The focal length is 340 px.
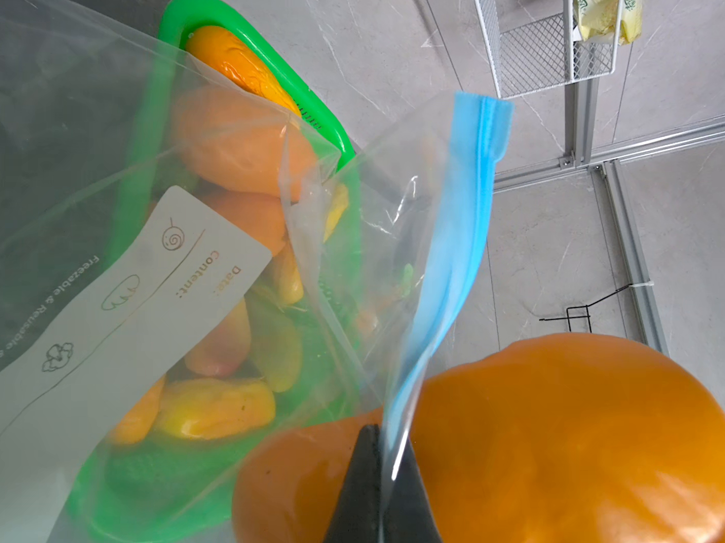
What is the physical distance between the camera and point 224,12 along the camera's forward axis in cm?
29.1

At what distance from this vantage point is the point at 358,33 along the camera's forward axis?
1.573 feet

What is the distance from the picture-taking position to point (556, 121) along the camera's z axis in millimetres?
657

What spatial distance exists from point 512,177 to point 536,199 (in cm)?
7.8

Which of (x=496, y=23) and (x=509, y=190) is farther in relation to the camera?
(x=509, y=190)

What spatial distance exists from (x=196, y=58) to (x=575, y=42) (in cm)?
40.4

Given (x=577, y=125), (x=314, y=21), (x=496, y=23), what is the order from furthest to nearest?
(x=577, y=125) > (x=314, y=21) > (x=496, y=23)

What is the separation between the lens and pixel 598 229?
2.439 feet

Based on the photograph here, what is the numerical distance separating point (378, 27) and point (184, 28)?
0.299 metres

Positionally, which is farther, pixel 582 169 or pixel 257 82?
pixel 582 169

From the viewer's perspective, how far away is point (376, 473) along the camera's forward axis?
77 mm

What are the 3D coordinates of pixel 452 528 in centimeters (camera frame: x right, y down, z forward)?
(2.4, 6.4, 9.4)

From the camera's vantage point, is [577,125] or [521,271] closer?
[577,125]

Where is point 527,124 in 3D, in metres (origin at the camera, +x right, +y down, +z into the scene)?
(0.337, -0.282, 0.667)

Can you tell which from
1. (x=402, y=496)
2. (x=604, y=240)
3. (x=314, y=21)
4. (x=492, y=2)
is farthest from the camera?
(x=604, y=240)

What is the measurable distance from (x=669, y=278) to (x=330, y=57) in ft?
2.485

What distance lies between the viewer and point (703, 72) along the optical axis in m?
0.533

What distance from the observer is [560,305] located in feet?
2.489

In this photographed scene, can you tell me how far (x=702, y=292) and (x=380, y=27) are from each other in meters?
0.749

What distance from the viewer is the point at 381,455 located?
0.082m

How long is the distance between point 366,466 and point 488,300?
83.1cm

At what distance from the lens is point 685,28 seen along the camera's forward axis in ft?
1.494

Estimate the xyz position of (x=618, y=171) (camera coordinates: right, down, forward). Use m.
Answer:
(0.572, -0.211, 0.723)
